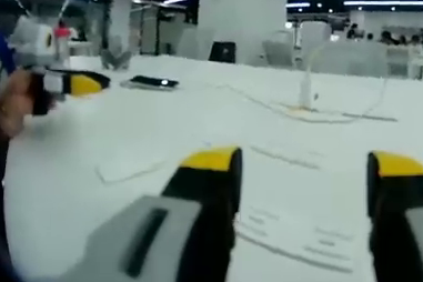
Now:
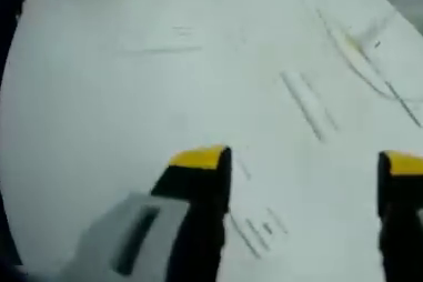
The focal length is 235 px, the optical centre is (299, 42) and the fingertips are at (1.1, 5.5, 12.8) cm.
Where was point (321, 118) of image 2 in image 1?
[305, 156]
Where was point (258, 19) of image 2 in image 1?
[208, 127]
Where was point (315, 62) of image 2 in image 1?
[273, 130]
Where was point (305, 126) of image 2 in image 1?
[294, 167]
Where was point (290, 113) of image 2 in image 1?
[277, 166]
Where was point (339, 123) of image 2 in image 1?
[322, 152]
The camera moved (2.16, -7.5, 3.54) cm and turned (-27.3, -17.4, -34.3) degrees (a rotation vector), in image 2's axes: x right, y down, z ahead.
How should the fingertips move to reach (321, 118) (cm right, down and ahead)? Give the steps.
Same point in image 1: (305, 156)
Lens distortion: too large to triangulate
Depth by eye ≈ 27.7 cm
Right of the camera ≈ 2.7 cm
Down from the camera ≈ 9.3 cm
From the fingertips = (right, down, depth) − fingertips = (2.7, 9.3, 27.7) − (1.1, 5.5, 12.8) = (1.6, 3.8, 14.9) cm
Between the fingers? no
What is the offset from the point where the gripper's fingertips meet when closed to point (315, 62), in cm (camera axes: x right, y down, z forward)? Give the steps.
Same point in image 1: (273, 130)
Lens distortion: too large to triangulate
Depth by eye ≈ 35.9 cm
Right of the camera ≈ 2.6 cm
Down from the camera ≈ 3.2 cm
From the fingertips = (right, down, depth) − fingertips = (2.6, 3.2, 35.9) − (1.1, 5.5, 12.8) = (1.5, -2.3, 23.1) cm
Between the fingers? no
